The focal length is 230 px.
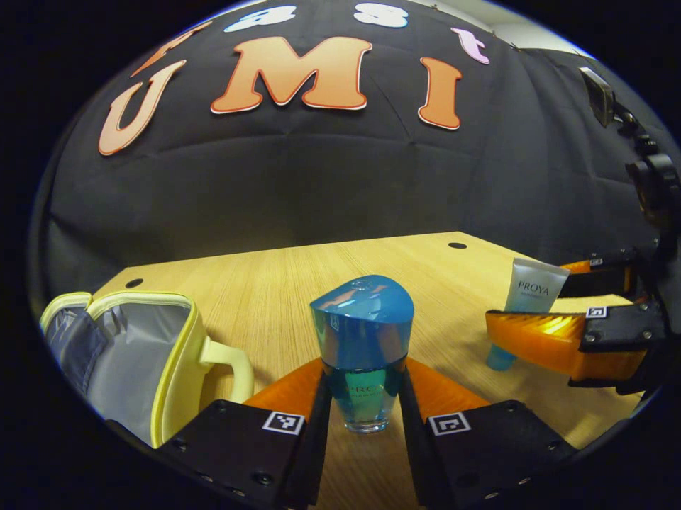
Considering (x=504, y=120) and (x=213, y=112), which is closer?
(x=213, y=112)

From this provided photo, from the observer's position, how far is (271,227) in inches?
21.81

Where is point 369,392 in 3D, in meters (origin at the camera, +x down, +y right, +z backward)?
(0.083, 0.013, -0.100)

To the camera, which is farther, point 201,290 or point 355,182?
point 355,182

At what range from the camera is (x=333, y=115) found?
0.444 meters

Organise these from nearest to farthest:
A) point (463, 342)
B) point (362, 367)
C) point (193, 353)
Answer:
point (362, 367), point (193, 353), point (463, 342)

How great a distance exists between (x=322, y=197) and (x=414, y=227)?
28.5 cm

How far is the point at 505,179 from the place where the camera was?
611 millimetres

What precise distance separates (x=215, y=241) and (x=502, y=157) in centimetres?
94.0

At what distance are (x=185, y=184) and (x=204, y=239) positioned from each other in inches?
6.73

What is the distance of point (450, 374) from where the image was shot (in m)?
0.182

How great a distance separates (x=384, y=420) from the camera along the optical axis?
117 mm

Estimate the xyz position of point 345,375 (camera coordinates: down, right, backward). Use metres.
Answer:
(0.068, 0.001, -0.098)

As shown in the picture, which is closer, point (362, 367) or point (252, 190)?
point (362, 367)

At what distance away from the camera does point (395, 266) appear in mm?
445

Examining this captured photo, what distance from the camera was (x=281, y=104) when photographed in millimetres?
404

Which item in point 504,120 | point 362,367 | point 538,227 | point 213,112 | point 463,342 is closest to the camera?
point 362,367

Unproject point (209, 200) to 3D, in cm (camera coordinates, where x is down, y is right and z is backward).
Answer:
(-15.1, -32.4, -47.7)

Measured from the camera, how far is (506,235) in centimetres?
72.9

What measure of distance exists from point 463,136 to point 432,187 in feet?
0.728

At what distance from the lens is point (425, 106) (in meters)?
0.465

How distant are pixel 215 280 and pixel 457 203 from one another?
69.4 centimetres

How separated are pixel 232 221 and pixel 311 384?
1.709ft
